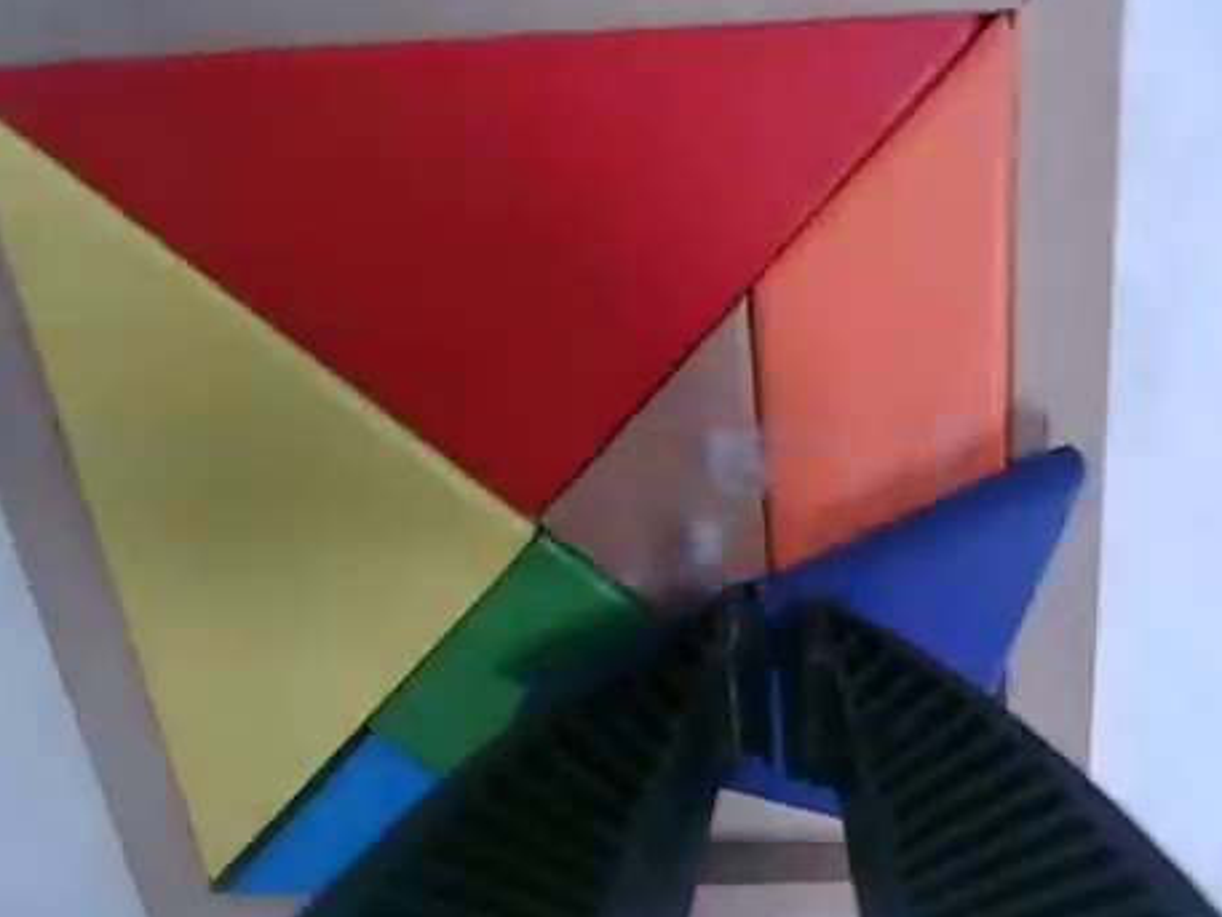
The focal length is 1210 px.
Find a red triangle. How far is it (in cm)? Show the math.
Position in the image: (517, 193)
Opposite edges: (477, 41), (501, 492)
Size in pixels = sqrt((501 - 477)**2 + (492 - 41)**2) = 452 px
Actual size ~ 4.8 cm
Distance = focal length * actual size / size in pixels = 1210 * 4.8 / 452 = 12.8 cm
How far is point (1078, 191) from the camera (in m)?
0.12
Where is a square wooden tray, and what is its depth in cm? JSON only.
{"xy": [1068, 215], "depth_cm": 12.4}
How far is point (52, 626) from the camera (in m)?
0.15
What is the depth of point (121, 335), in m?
0.13
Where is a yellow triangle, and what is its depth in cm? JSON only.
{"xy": [220, 482], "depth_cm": 13.8}
